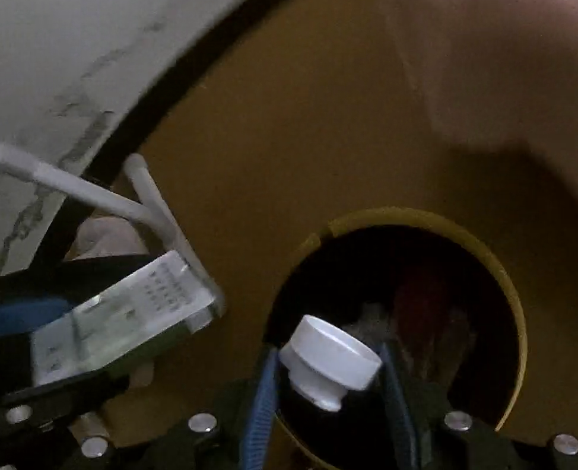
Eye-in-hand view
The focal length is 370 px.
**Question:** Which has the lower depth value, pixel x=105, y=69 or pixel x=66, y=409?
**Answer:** Closer: pixel x=66, y=409

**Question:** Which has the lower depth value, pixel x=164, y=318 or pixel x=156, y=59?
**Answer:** Closer: pixel x=164, y=318

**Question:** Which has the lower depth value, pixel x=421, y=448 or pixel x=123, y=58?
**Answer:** Closer: pixel x=421, y=448

